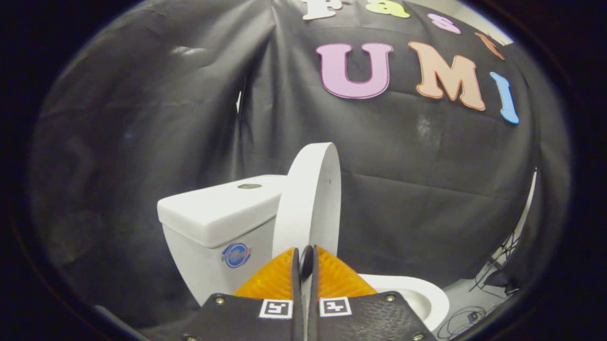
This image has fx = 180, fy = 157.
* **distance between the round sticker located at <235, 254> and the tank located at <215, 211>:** 6.5 centimetres
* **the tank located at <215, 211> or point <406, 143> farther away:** point <406, 143>
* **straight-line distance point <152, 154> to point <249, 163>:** 35.4 centimetres
